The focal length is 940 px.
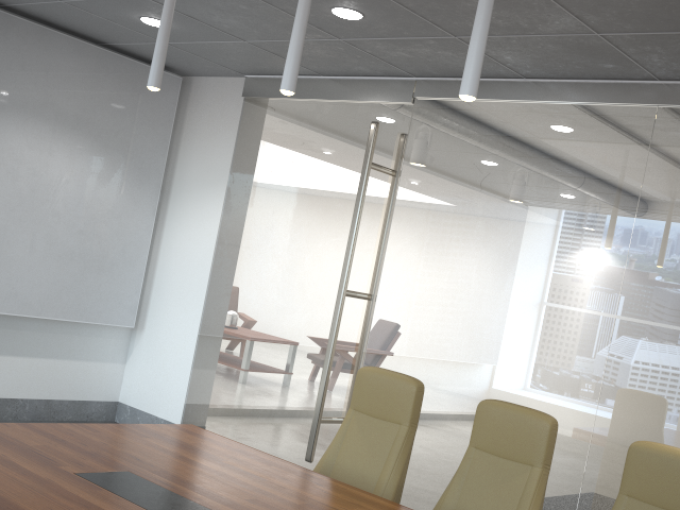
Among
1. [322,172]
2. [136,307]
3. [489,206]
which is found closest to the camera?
[489,206]

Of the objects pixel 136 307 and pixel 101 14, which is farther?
pixel 136 307

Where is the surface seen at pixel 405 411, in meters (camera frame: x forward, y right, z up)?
(4.93, 0.34, -0.83)

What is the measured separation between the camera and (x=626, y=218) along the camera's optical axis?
6.17 meters

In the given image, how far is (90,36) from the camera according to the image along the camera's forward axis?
8.44m

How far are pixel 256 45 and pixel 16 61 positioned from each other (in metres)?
2.09

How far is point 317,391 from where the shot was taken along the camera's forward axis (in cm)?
769

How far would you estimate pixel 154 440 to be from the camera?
458 cm

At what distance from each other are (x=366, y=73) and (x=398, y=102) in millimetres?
388

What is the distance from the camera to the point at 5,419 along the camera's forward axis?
8504 mm

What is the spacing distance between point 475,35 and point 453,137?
3516 mm

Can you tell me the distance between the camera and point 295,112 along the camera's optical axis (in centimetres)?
832

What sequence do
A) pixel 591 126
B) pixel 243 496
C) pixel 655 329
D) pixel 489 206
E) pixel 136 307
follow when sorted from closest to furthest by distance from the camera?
pixel 243 496 < pixel 655 329 < pixel 591 126 < pixel 489 206 < pixel 136 307

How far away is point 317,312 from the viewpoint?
7.81 m

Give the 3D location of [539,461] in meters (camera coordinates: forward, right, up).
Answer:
(4.39, 0.94, -0.98)

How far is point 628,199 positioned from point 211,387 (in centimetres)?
415

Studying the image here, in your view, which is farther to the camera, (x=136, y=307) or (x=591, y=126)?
(x=136, y=307)

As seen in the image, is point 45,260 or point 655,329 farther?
point 45,260

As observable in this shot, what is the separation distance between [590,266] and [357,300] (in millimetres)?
2014

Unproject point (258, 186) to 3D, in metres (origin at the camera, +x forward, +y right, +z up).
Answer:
(8.49, -0.73, 0.61)

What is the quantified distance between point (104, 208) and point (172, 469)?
5103mm

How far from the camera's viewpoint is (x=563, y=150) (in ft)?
21.5

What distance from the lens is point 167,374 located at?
29.5ft
